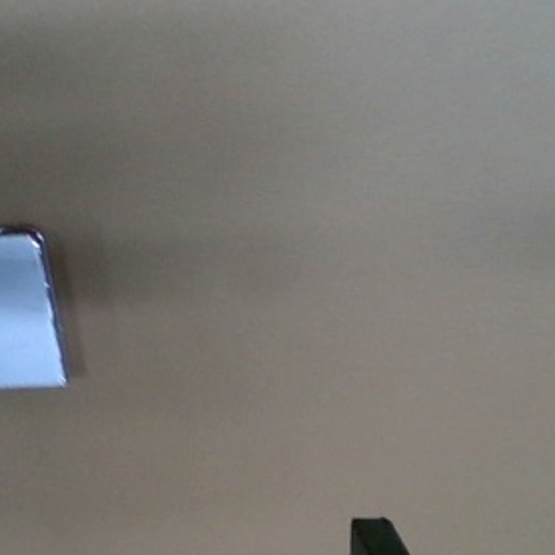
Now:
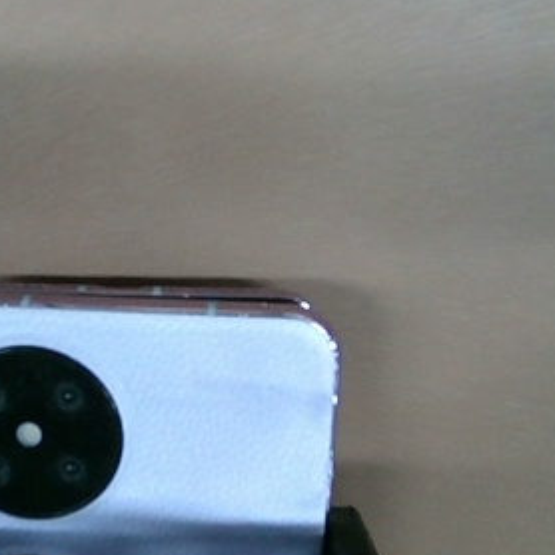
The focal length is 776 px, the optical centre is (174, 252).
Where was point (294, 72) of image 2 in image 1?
[34, 137]
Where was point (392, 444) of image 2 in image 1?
[102, 271]
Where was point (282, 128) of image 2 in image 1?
[35, 157]
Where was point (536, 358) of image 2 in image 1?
[147, 233]
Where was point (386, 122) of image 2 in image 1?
[70, 151]
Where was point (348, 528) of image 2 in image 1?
on the gripper
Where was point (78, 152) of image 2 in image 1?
out of view
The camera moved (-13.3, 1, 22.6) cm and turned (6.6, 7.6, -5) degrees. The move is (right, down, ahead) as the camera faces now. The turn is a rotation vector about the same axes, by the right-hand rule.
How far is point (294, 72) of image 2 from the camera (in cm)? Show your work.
Same point in image 1: (34, 137)
Lens distortion: small
Without the rotation = (34, 137) rotated by (-6.6, -7.6, 5) degrees = (-66, 208)
Parallax in x = -66 - 294 = -360 px
Pixels from centre = -66 - 174 = -240 px
Depth = (focal length · move right - pixels from centre · move ahead) / parallax = (776 · (-13.3) - (-240) · 22.6) / (-360) = (-10320.8 - (-5424)) / (-360) = -4896.8 / (-360) = 13.6 cm
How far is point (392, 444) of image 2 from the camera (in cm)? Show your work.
Same point in image 1: (102, 271)
Lens distortion: small
Without the rotation = (102, 271) rotated by (-6.6, -7.6, 5) degrees = (-10, 351)
Parallax in x = -10 - 392 = -402 px
Pixels from centre = -10 - 174 = -184 px
Depth = (focal length · move right - pixels from centre · move ahead) / parallax = (776 · (-13.3) - (-184) · 22.6) / (-402) = (-10320.8 - (-4158.4)) / (-402) = -6162.4 / (-402) = 15.3 cm
